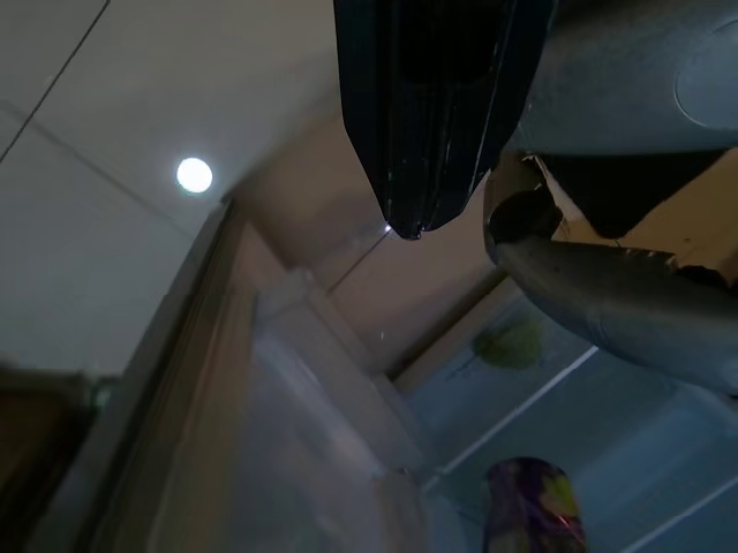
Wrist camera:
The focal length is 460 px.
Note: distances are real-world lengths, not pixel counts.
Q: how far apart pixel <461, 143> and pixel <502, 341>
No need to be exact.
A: Somewhere around 65 centimetres.
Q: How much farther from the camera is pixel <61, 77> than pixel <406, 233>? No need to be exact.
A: Roughly 58 centimetres farther from the camera.
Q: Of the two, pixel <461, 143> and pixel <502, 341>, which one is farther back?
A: Probably pixel <502, 341>.
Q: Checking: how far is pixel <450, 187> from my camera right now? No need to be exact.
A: Looks like 8 centimetres.
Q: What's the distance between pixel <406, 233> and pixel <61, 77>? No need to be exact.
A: I'd say 81 centimetres.
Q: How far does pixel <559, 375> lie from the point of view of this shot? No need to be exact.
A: Estimated at 63 centimetres.
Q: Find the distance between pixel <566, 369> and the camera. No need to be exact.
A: About 63 centimetres.
